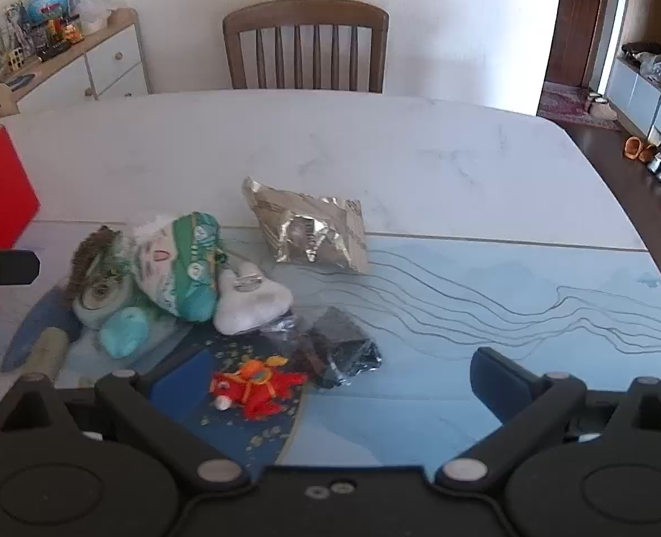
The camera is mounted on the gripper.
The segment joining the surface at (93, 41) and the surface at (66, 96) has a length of 21.1 centimeters.
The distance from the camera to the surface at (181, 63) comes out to 114.0 centimeters.
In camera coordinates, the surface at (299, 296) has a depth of 29.5 centimeters.
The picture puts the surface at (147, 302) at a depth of 27.9 centimeters.
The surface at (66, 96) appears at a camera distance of 78.7 centimeters.
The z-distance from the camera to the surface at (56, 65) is 74.5 centimeters.
